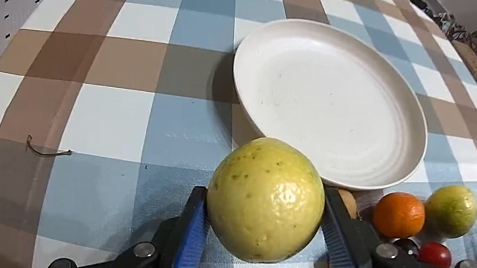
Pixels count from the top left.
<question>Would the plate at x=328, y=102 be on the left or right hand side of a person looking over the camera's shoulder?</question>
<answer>right</answer>
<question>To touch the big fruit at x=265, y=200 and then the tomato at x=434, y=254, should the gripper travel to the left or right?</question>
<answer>right</answer>
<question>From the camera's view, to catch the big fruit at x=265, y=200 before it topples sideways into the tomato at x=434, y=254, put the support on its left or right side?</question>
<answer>right</answer>
